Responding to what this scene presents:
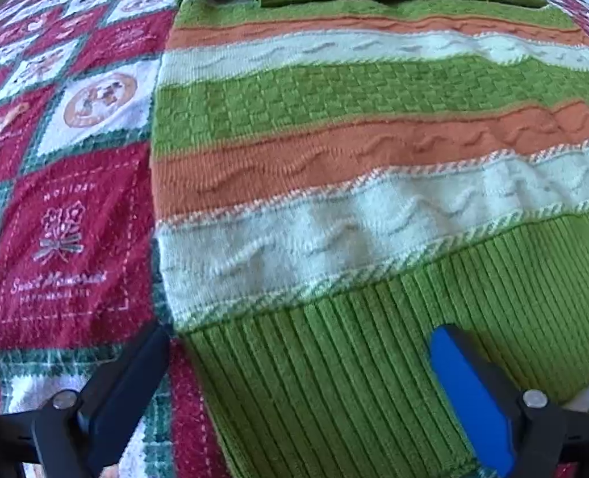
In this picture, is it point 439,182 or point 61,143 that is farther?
point 61,143

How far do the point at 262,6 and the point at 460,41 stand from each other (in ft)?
0.485

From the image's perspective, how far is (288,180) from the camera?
0.133 m

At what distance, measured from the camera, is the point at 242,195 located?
0.129 m

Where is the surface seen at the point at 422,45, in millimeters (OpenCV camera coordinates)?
(82, -124, 187)

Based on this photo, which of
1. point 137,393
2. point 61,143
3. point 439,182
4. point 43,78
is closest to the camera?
point 137,393

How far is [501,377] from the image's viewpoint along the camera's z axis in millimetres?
73

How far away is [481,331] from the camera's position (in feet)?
0.347

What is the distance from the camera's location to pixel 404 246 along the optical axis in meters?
0.120

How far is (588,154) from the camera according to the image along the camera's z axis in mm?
141

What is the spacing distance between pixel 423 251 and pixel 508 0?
331 mm

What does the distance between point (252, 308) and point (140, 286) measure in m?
0.044

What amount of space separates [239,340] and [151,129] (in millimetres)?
111

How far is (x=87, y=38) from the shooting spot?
22.8 centimetres

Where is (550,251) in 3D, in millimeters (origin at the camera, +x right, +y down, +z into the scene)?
(107, 6, 118)

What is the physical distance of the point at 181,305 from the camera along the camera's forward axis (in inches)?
4.31

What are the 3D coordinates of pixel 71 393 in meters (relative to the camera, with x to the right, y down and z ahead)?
(-0.055, 0.039, 0.067)

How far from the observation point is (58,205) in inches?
5.33

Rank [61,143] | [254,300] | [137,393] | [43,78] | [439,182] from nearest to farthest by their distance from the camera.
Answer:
[137,393]
[254,300]
[439,182]
[61,143]
[43,78]

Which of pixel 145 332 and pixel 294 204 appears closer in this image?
pixel 145 332

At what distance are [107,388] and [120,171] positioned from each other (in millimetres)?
103

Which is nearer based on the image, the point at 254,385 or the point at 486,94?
the point at 254,385

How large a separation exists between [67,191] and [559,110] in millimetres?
274
